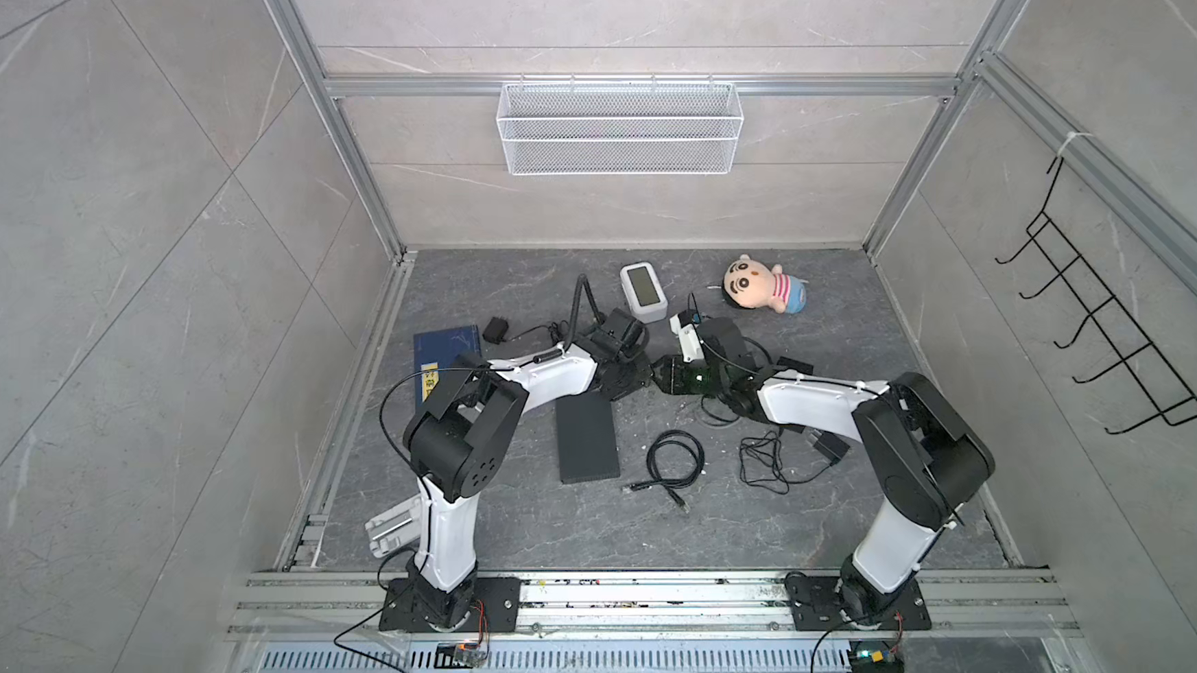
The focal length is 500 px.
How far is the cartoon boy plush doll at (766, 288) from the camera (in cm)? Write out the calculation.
Physical size ≈ 18.2 cm
Edges: (724, 274), (808, 302)
Size in pixels = √((808 - 724)² + (302 - 274)²) = 89 px
Distance = focal length · physical size / size in pixels = 500 · 18.2 / 89 = 102.2 cm
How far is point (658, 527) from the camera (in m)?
0.826
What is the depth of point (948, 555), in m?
0.800
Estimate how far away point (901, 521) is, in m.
0.542
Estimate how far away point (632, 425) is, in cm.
93.8
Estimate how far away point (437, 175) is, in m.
1.105
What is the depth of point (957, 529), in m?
0.830
